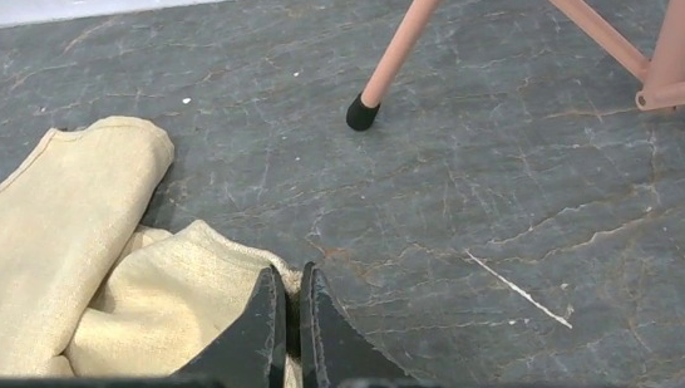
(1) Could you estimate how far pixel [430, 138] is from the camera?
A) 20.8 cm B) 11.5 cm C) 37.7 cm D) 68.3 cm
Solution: C
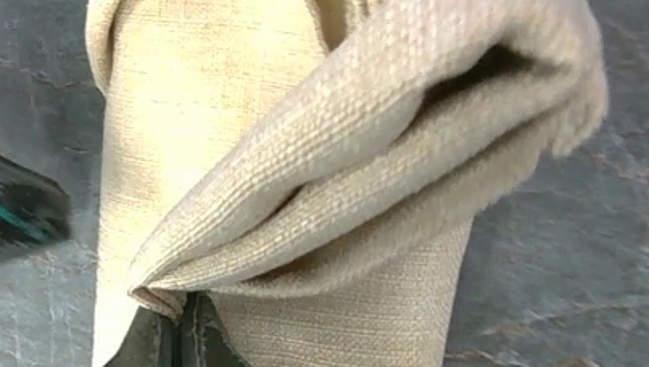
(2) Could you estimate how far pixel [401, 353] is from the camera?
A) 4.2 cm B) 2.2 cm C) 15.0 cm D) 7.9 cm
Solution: C
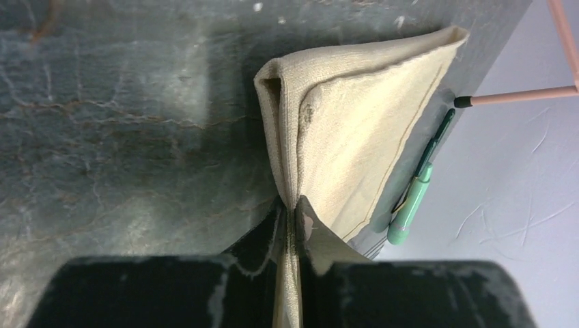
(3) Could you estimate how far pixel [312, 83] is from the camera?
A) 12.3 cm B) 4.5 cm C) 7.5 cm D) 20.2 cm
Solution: A
